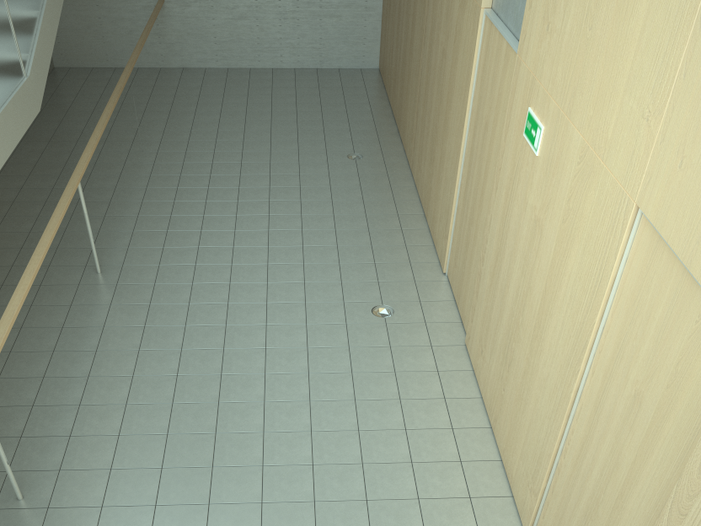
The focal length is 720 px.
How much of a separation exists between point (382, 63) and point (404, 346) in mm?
6633

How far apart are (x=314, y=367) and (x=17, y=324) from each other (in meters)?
2.44

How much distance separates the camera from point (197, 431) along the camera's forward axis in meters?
4.70

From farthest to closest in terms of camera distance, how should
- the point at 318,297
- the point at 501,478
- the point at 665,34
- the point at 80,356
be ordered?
the point at 318,297 → the point at 80,356 → the point at 501,478 → the point at 665,34

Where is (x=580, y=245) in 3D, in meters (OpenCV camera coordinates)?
(1.07, -0.07, 3.51)

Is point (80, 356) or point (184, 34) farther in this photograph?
point (184, 34)

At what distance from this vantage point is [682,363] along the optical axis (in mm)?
2576

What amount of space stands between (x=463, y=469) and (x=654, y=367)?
1.98 m

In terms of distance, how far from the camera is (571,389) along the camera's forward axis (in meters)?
3.48

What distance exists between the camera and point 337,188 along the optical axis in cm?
813

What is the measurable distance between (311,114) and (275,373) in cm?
542

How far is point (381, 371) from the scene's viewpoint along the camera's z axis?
17.6 feet

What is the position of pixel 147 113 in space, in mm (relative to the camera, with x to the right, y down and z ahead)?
(-2589, -1813, 9899)

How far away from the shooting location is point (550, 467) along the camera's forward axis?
371cm

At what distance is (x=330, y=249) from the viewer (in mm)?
6954

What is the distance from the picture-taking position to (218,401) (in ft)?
16.3

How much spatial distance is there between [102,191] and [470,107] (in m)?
4.00

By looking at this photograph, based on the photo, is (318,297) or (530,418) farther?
(318,297)

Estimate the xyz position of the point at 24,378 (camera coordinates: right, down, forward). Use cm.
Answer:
(-238, 81, 513)

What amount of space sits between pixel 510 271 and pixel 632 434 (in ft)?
6.04

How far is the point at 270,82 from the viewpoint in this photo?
11.1 metres

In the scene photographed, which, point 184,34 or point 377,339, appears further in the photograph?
point 184,34

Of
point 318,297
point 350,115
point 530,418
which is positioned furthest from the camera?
point 350,115
